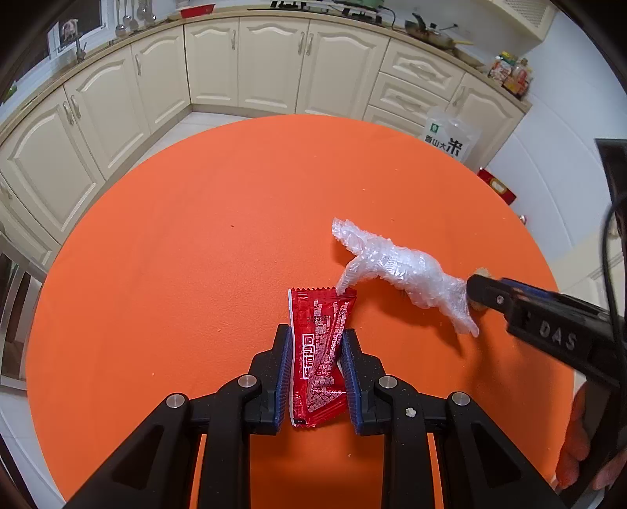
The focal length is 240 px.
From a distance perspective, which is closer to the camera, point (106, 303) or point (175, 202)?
point (106, 303)

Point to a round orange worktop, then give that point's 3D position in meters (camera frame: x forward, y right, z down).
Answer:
(196,243), at (0.172, -0.090, -0.023)

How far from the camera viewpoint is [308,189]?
212 millimetres

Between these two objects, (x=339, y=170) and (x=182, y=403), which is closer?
(x=182, y=403)

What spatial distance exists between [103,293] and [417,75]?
56.03 inches

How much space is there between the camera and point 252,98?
125.0cm

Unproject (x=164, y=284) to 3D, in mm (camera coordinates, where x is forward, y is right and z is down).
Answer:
(155, -108, 7)

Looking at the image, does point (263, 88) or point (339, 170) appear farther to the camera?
point (263, 88)

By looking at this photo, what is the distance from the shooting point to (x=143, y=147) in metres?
1.113

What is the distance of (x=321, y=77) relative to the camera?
104.3 cm

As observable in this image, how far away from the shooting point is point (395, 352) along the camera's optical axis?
160 mm

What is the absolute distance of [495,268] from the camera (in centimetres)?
21.5

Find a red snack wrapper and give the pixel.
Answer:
[319, 352]

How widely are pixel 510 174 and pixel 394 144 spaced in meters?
1.170

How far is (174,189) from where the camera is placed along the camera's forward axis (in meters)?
0.192

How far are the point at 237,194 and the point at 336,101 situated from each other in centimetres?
134.6

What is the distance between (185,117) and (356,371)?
76.38 inches

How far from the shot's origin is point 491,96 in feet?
2.545

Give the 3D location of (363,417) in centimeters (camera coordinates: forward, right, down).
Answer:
(6.8, 1.5, 4.5)
